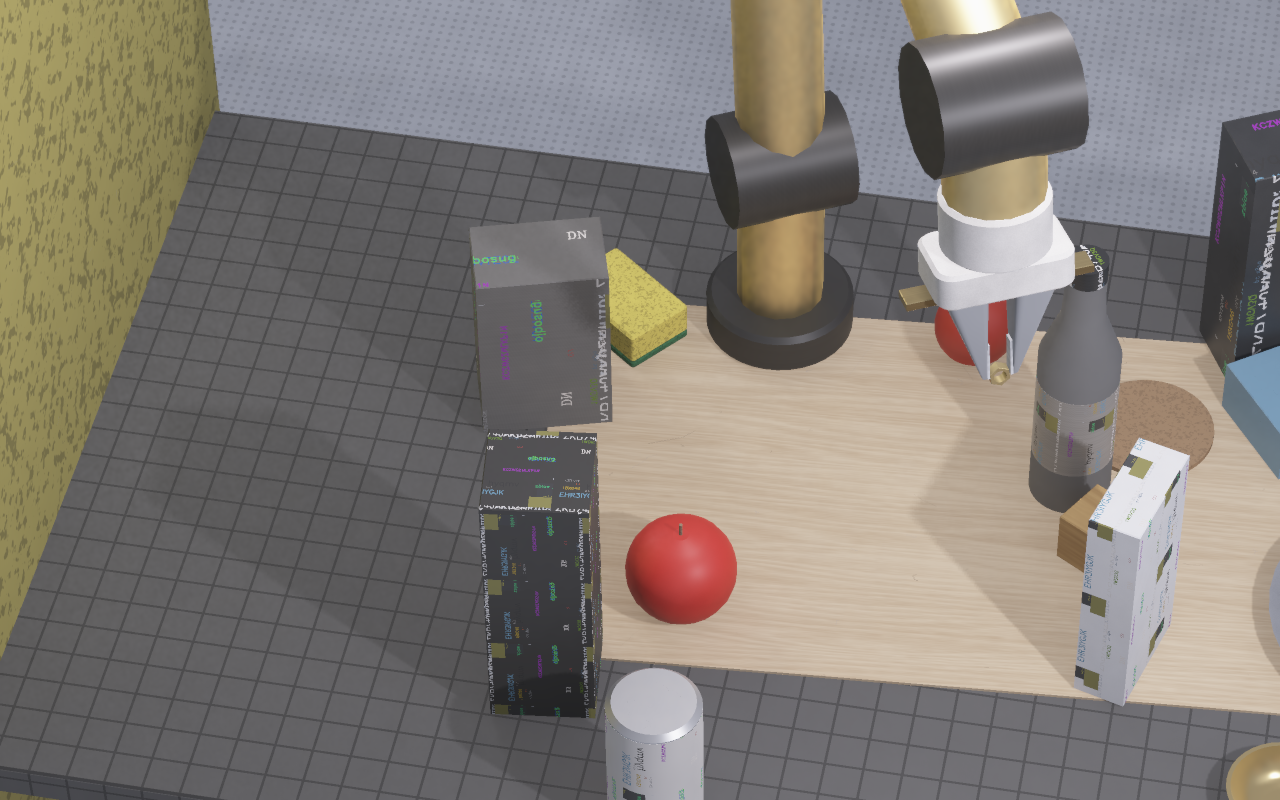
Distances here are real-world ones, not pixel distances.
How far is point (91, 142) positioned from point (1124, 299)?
2.619ft

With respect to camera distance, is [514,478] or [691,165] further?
[691,165]

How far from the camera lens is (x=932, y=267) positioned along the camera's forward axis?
2.746 m

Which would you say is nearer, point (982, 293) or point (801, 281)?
point (982, 293)

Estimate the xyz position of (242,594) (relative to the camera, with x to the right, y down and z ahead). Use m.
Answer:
(-0.287, 0.141, 3.200)

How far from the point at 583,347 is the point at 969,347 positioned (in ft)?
1.707

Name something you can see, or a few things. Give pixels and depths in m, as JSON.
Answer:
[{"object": "sponge", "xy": [641, 311], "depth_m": 3.344}, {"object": "box", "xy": [1130, 571], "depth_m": 3.012}]

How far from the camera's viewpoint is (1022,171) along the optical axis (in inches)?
106.03

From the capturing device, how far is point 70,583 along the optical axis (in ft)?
10.529

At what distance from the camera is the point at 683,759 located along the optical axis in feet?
9.740

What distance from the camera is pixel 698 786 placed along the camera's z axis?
118.45 inches

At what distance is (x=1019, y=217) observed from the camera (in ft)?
8.896

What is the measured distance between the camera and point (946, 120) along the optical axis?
8.678 feet

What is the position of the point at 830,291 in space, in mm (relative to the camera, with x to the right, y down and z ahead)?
(144, -82, 3353)

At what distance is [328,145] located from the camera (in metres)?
3.527

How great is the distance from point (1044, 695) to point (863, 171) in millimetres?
1655

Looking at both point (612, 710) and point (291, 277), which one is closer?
point (612, 710)

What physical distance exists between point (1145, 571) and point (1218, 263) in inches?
13.67
